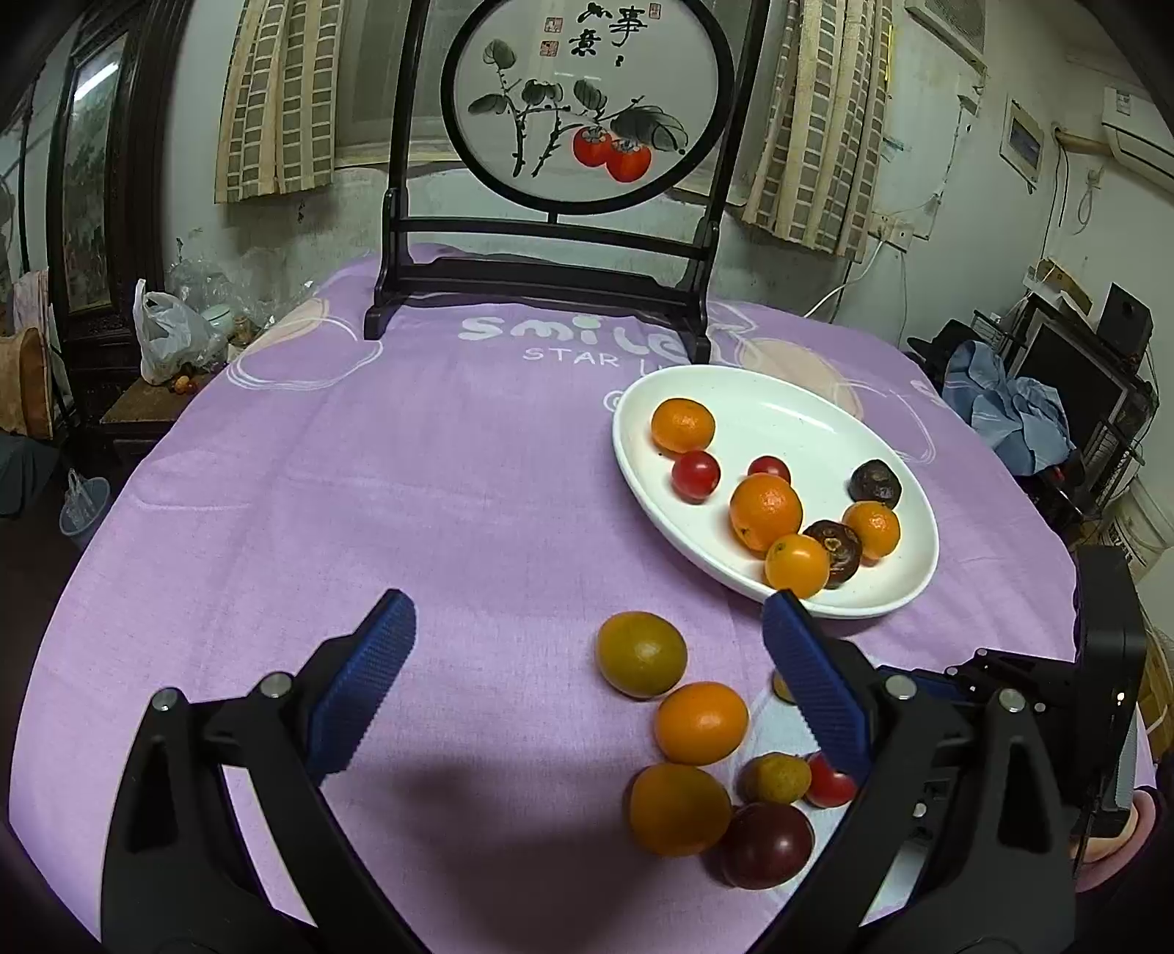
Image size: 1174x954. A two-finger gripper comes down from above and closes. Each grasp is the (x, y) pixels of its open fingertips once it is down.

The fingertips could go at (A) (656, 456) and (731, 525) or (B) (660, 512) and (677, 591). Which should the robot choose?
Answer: A

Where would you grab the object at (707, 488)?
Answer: [[652, 465], [727, 517]]

